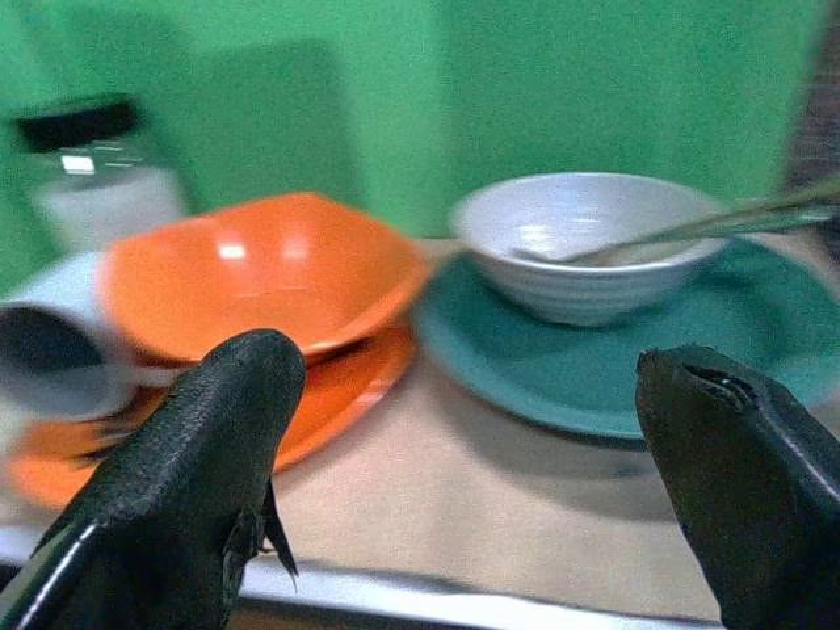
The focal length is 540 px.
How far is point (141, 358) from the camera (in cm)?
28.6
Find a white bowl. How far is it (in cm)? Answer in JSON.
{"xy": [582, 210], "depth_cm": 37.3}
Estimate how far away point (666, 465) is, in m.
0.089
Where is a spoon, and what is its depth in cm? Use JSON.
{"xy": [782, 213], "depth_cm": 25.2}
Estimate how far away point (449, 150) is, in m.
0.422
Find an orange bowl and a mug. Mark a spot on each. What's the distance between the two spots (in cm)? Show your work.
Orange bowl: pixel (298, 263), depth ~ 38.5 cm
Mug: pixel (68, 366), depth ~ 31.3 cm
Offset across the image ~ 13.6 cm
Depth offset = 38.5 - 31.3 = 7.2 cm
Total distance = sqrt(offset across the image**2 + depth offset**2) = sqrt(13.6**2 + 7.2**2) = 15.4 cm
